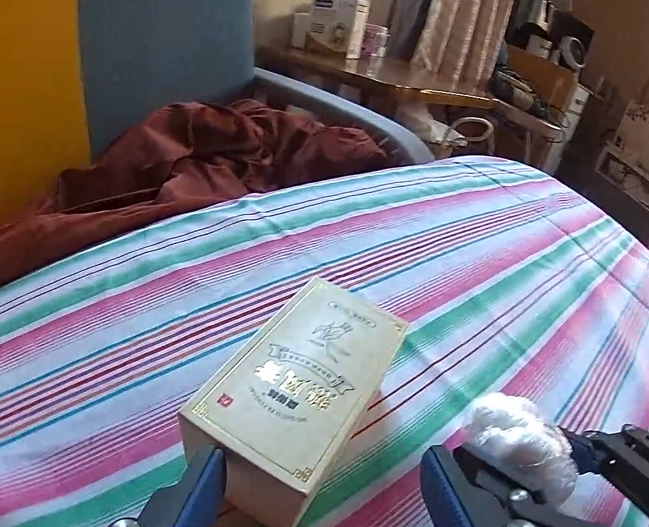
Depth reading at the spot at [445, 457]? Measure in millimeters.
98 mm
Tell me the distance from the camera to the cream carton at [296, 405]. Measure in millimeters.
127 mm
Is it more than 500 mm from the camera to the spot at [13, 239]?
no
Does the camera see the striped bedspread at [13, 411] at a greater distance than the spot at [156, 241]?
no
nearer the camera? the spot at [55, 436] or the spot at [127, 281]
the spot at [55, 436]
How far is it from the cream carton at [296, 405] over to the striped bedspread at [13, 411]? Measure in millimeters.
153 mm
